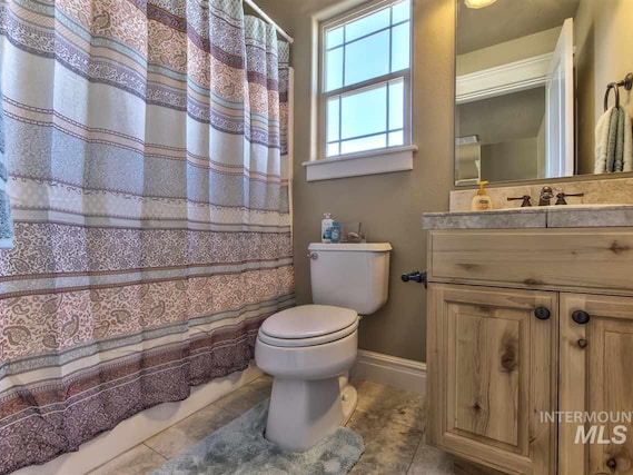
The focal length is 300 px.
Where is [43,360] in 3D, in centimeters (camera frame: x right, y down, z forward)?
(-76, 35, 83)

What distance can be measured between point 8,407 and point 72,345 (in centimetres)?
18

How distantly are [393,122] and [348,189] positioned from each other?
1.44 ft

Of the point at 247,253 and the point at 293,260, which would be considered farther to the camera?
the point at 293,260

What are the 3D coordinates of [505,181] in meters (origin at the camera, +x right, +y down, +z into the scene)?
(0.80, -0.24, 1.28)

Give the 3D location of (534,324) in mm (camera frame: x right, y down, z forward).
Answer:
(578, 230, 800)

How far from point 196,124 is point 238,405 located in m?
1.26

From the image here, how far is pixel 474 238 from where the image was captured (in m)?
0.87

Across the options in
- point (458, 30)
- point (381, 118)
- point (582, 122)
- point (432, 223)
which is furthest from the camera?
point (381, 118)

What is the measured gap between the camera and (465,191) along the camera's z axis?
1343 mm

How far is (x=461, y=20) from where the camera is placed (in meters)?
1.38

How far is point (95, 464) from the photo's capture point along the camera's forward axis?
0.96 m

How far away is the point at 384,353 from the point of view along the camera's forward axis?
5.11 feet

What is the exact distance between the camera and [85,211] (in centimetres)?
93

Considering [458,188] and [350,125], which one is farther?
[350,125]

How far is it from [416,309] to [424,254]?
276 millimetres

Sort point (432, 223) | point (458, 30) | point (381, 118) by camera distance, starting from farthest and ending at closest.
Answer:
point (381, 118), point (458, 30), point (432, 223)

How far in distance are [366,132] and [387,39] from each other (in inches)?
20.1

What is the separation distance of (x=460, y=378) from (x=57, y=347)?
117 centimetres

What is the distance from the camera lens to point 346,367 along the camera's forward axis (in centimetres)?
107

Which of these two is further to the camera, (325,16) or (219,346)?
(325,16)

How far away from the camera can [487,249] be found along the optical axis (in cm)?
85

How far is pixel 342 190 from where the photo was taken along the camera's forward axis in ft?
5.45
